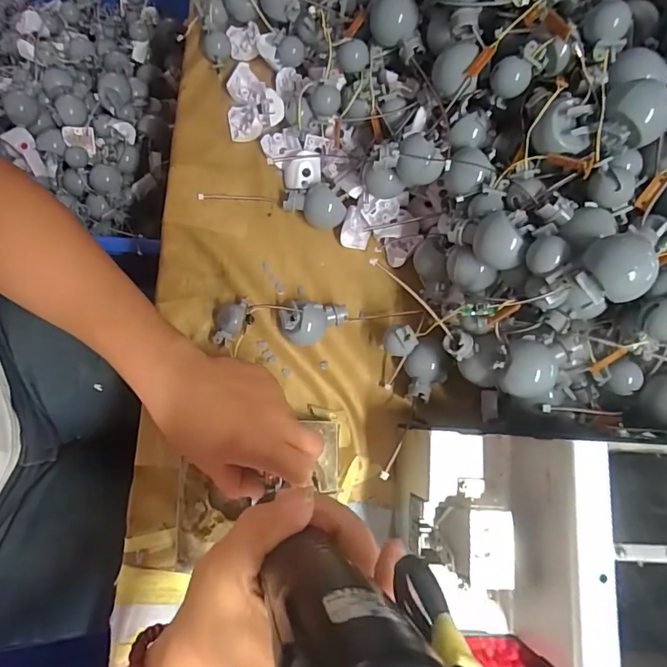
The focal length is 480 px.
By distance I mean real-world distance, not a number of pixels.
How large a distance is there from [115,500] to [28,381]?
0.441 feet

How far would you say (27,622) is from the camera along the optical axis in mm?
411

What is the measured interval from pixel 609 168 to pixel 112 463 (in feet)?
1.576

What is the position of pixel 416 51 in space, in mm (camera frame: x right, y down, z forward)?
(63, -217, 366)

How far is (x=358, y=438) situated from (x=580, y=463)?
163 millimetres

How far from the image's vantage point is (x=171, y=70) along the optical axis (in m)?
0.628

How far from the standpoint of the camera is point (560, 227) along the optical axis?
301 mm

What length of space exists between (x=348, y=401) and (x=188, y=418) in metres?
0.145

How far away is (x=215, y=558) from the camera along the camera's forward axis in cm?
20.6

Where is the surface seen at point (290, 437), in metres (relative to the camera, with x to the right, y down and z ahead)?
(-0.027, 0.065, 0.304)

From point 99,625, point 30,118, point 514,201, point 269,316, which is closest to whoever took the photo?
point 514,201

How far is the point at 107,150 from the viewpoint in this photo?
0.580m

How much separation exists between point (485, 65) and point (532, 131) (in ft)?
0.193

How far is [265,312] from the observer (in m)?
0.387

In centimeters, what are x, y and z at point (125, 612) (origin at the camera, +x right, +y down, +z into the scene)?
(-15.1, 20.1, 34.7)

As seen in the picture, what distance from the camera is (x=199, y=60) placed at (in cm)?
44.0

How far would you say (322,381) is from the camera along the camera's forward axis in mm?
397

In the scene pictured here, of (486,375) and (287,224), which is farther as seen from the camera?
(287,224)

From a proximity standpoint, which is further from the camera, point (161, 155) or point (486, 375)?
point (161, 155)

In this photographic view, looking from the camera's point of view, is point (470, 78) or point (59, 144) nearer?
point (470, 78)

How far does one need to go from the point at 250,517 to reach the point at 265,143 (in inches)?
13.06

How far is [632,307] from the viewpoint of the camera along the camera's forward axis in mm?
326

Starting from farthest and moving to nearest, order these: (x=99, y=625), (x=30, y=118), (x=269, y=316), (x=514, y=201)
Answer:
(x=30, y=118) > (x=99, y=625) > (x=269, y=316) > (x=514, y=201)
